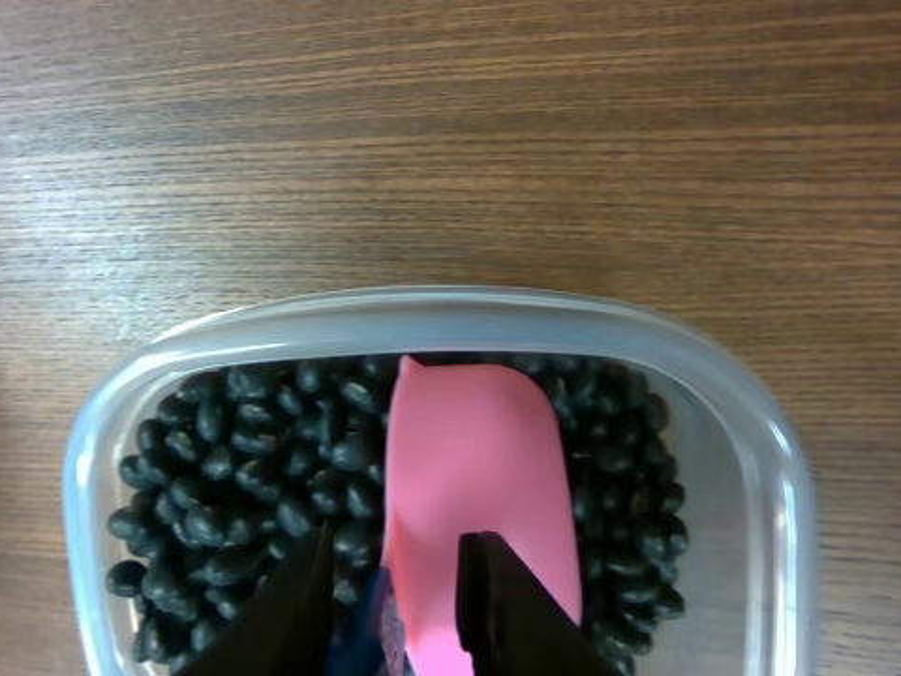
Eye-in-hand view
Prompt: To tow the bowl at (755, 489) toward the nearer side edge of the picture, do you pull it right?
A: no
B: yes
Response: B

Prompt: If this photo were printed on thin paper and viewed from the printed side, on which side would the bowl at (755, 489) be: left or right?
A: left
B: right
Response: B

